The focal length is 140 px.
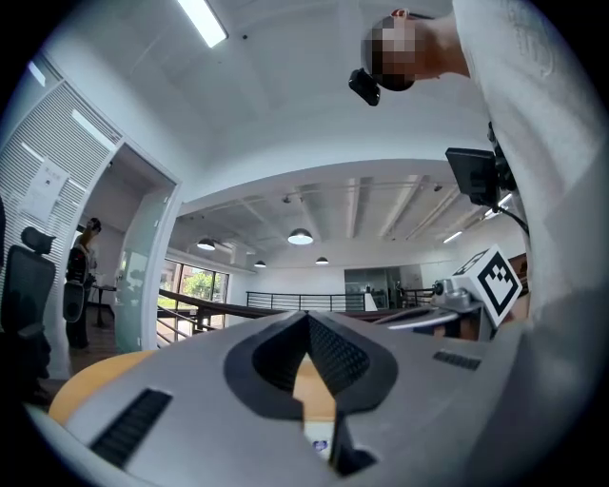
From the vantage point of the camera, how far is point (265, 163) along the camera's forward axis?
1299mm

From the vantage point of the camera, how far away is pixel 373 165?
1021mm

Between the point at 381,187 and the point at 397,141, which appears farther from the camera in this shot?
the point at 381,187

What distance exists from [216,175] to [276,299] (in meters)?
5.653

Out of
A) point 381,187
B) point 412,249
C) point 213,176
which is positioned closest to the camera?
point 213,176

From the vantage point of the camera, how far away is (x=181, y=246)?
11.374ft

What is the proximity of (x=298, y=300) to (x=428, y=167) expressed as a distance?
19.818 ft

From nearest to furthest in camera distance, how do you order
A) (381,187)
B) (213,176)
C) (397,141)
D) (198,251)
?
(397,141) < (213,176) < (381,187) < (198,251)

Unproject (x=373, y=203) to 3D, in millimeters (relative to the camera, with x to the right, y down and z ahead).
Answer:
(2088, -1209, 3967)

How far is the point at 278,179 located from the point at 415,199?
13.686 feet

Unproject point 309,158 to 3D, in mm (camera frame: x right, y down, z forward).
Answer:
(52, -748, 1152)

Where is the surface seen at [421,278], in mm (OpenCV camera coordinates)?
(5293, 1580, 5328)

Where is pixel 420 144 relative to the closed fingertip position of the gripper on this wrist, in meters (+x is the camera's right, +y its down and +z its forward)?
(1.044, -0.954, 0.818)

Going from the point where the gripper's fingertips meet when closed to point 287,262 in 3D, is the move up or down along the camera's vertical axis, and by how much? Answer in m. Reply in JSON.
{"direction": "down", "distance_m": 0.796}

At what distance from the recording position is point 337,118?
4.290 feet

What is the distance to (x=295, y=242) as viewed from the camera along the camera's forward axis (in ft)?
9.215

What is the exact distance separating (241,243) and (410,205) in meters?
5.475

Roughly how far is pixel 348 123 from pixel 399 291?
21.582ft

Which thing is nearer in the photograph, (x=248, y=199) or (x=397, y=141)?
(x=397, y=141)

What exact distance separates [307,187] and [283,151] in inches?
82.36

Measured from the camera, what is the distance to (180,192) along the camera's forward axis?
1.409m

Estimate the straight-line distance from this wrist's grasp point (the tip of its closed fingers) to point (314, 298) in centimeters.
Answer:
625.3

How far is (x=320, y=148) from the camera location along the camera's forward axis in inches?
46.05

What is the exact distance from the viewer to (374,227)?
17.492 feet

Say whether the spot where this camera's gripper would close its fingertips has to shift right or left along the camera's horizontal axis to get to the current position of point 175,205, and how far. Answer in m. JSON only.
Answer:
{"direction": "left", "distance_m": 1.552}

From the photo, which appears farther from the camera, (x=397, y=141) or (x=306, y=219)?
(x=306, y=219)

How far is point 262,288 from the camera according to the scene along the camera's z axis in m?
6.233
